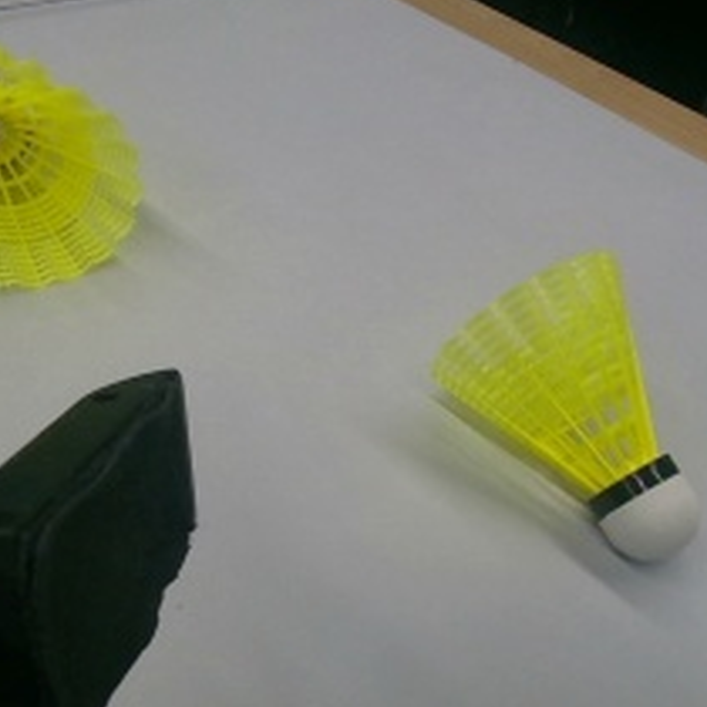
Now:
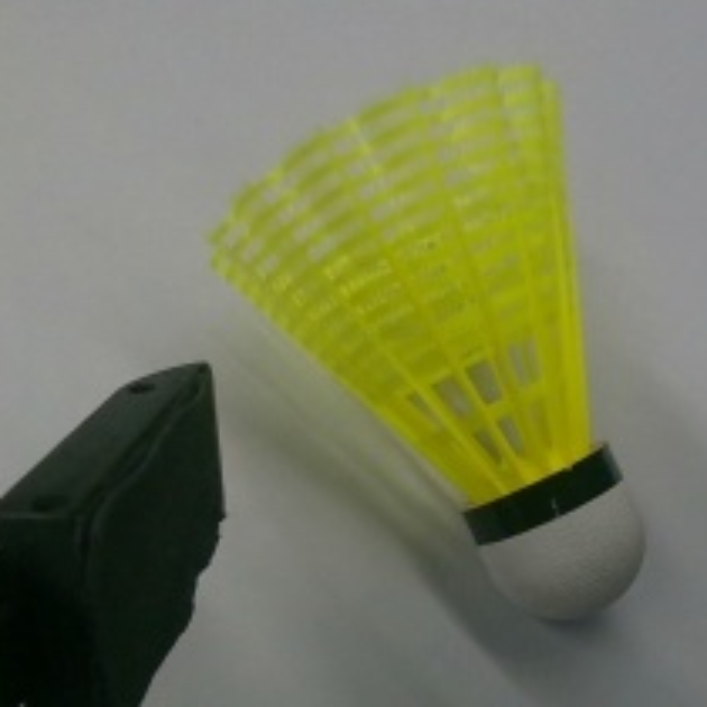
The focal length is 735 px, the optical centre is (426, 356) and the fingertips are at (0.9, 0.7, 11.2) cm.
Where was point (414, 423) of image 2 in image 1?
[558, 446]
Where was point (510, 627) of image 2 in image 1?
[612, 572]
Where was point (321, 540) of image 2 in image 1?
[495, 532]
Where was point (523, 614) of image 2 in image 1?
[620, 562]
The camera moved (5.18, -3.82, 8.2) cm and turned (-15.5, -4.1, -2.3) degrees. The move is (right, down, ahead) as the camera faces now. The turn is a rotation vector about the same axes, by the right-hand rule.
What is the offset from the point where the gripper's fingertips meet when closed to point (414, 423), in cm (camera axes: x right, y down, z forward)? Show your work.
Same point in image 1: (558, 446)
Lens distortion: small
Without the rotation = (558, 446) rotated by (15.5, 4.1, 2.3) degrees = (614, 252)
Shift in x = 614 - 414 = 200 px
Pixels from centre = 614 - 426 = 188 px
Depth = (focal length × move right - pixels from centre × move ahead) / shift = (735 × 5.18 - 188 × 8.2) / 200 = (3807.3 - 1541.6) / 200 = 2265.7 / 200 = 11.3 cm
Right of the camera = (x - centre x) × depth / focal length = (414 - 426) × 11.3 / 735 = -0.2 cm
Down from the camera = (y - centre y) × depth / focal length = (423 - 356) × 11.3 / 735 = 1.0 cm
Offset = (right, down, depth) - fingertips = (-0.2, 1.0, 11.3) - (0.9, 0.7, 11.2) = (-1.1, 0.3, 0.1) cm
Would the fingertips close on that exact spot? yes
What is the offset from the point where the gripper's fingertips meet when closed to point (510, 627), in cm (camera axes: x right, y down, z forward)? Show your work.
Same point in image 1: (612, 572)
Lens distortion: small
Without the rotation = (612, 572) rotated by (15.5, 4.1, 2.3) degrees = (655, 377)
Shift in y = 377 - 627 = -250 px
Pixels from centre = 377 - 356 = 21 px
Depth = (focal length × move down - pixels from centre × move ahead) / shift = (735 × (-3.82) - 21 × 8.2) / (-250) = (-2807.7 - 172.2) / (-250) = -2979.9 / (-250) = 11.9 cm
Right of the camera = (x - centre x) × depth / focal length = (510 - 426) × 11.9 / 735 = 1.4 cm
Down from the camera = (y - centre y) × depth / focal length = (627 - 356) × 11.9 / 735 = 4.4 cm
Offset = (right, down, depth) - fingertips = (1.4, 4.4, 11.9) - (0.9, 0.7, 11.2) = (0.5, 3.7, 0.7) cm
Would the fingertips close on that exact spot? no
